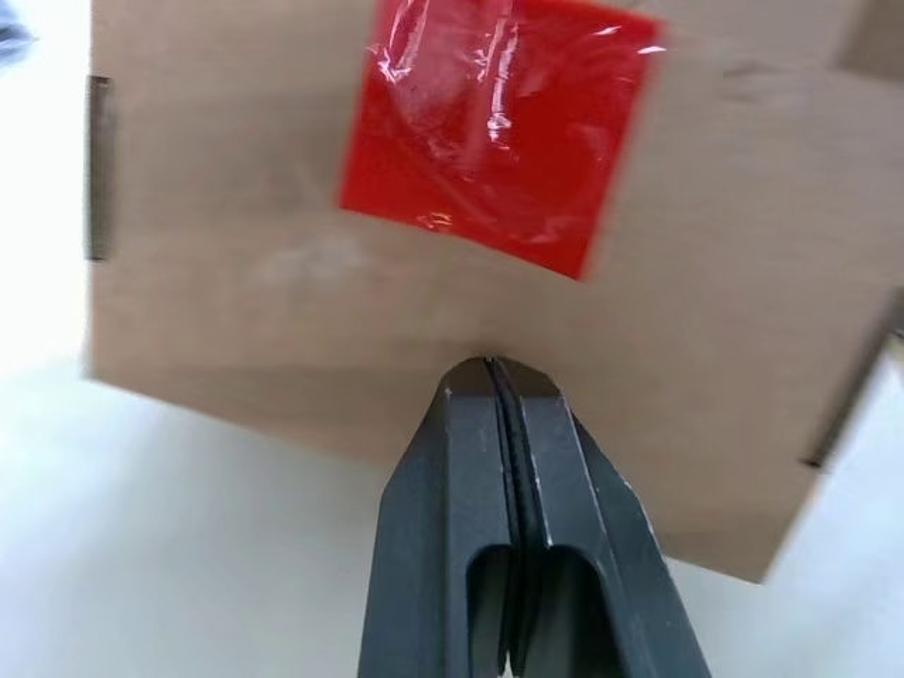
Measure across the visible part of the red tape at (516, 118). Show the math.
Actual span ≈ 4.1 cm
Endpoints: (363, 72), (622, 151)
Span in pixels = √((622 − 363)² + (151 − 72)²) = 271 px
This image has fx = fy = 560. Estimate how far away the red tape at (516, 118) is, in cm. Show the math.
Distance = focal length × actual span ÷ span in pixels = 560 × 4.1 ÷ 271 = 8.5 cm
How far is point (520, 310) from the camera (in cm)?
9.0
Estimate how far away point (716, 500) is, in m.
0.096
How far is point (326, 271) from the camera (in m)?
0.093
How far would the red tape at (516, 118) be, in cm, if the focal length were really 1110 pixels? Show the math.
Distance = focal length × actual span ÷ span in pixels = 1110 × 4.1 ÷ 271 = 16.8 cm
